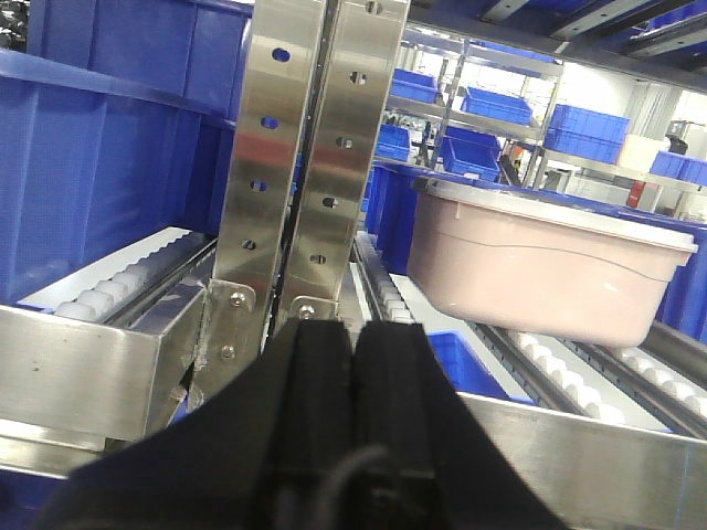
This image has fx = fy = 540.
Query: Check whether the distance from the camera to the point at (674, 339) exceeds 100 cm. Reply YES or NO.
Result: NO
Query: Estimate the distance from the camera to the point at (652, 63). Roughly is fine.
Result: 112 cm
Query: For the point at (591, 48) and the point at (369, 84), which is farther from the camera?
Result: the point at (591, 48)
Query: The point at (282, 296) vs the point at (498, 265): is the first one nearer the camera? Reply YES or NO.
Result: YES
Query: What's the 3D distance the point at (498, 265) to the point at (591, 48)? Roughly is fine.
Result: 76 cm
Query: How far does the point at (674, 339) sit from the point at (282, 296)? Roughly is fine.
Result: 54 cm
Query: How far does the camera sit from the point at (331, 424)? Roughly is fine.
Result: 8 cm
